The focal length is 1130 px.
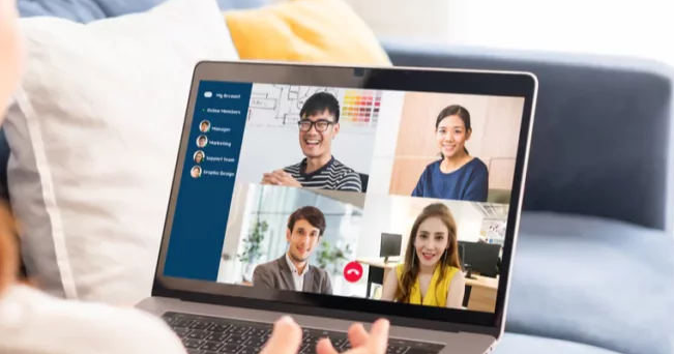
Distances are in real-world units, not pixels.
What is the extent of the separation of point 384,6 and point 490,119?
189cm

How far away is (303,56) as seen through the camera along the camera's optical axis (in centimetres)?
169

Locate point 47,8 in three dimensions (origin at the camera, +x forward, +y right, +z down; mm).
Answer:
(1432, -369, -214)

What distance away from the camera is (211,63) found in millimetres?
1179

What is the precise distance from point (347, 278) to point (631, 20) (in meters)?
1.88

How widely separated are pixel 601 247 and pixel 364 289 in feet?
2.79

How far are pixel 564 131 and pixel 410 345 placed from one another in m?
1.10

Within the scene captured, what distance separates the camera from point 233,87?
1169 mm

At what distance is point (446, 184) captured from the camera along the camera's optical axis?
1095 mm

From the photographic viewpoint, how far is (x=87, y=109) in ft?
3.79

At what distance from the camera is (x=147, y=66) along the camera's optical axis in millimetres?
1258

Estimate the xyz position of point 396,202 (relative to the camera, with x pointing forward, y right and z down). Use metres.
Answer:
(1.09, 0.06, 0.02)

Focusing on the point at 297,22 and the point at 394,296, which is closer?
the point at 394,296

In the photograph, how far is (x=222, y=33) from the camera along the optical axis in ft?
4.89

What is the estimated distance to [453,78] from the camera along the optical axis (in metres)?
1.13

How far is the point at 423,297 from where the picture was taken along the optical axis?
1060mm

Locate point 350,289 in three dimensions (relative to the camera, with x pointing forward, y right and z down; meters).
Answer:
(1.08, 0.01, 0.11)

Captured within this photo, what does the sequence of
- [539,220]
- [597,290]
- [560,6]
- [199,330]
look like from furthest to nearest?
[560,6] > [539,220] > [597,290] > [199,330]

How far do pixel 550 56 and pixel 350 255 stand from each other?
1.09m

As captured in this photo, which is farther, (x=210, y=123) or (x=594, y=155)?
(x=594, y=155)

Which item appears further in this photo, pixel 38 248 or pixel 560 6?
pixel 560 6

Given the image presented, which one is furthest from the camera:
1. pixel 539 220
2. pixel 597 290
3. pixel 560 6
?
pixel 560 6

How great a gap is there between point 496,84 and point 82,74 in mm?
425
